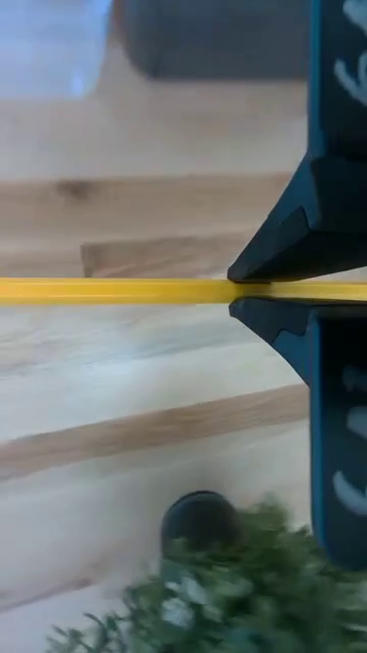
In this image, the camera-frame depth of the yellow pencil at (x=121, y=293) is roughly 3.7 inches.
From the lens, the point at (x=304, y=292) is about 3.9 inches away.
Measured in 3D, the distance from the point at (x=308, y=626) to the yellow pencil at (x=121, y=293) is 5.6 inches.
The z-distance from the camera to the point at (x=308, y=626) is 4.8 inches.
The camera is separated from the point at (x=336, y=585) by 5.2 inches.
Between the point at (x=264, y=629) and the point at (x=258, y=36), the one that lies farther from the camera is the point at (x=258, y=36).
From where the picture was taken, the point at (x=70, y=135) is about 8.9 inches away.
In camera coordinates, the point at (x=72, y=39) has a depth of 8.6 inches.
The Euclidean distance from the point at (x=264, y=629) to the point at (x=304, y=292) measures 4.8 inches.
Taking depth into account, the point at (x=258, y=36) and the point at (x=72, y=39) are 5.4 inches apart.
